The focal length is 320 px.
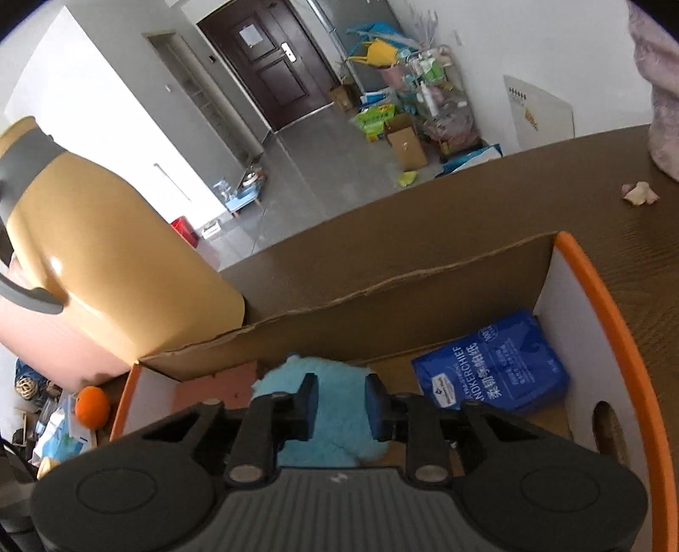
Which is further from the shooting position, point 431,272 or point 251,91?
point 251,91

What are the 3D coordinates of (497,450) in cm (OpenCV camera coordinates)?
(3.9, 3.6, 6.6)

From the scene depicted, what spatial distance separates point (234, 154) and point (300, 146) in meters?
0.711

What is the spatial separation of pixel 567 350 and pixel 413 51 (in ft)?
6.729

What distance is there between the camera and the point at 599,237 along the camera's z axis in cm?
18.0

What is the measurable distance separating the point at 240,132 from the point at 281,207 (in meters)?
1.755

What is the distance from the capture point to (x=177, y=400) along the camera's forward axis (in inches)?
9.58

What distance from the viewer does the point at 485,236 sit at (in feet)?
0.775

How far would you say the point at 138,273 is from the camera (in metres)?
0.214

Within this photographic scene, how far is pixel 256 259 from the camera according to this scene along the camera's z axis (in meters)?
0.377

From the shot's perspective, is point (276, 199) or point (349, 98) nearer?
point (276, 199)

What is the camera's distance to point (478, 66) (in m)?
0.995

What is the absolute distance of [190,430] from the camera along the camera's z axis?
0.076 m

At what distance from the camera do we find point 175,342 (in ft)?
0.809

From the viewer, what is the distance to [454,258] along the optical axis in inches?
9.37

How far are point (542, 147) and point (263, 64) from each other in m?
4.381

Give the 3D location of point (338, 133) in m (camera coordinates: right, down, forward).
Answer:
(-0.012, -1.695, 2.803)

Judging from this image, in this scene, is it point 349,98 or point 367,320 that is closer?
point 367,320

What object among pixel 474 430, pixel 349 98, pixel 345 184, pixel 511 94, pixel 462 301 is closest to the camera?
pixel 474 430

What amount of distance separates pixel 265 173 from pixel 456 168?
242.2cm

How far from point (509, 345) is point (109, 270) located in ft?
0.900

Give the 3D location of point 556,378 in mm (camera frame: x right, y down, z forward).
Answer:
(107, 36, 127)

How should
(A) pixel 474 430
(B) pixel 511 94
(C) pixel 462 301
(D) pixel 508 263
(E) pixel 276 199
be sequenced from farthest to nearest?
(E) pixel 276 199 > (B) pixel 511 94 > (C) pixel 462 301 > (D) pixel 508 263 > (A) pixel 474 430
